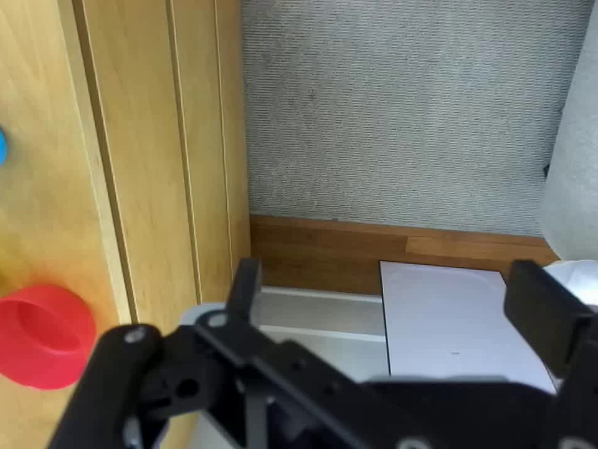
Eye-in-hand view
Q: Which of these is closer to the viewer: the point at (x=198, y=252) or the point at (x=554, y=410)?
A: point at (x=554, y=410)
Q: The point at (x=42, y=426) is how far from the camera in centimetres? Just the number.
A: 58.9
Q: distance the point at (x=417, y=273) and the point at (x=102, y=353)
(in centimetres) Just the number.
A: 125.3
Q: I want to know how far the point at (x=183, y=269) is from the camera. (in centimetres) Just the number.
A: 72.0
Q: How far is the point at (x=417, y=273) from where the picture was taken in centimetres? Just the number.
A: 129.0
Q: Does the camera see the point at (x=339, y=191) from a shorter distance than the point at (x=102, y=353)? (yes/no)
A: No.
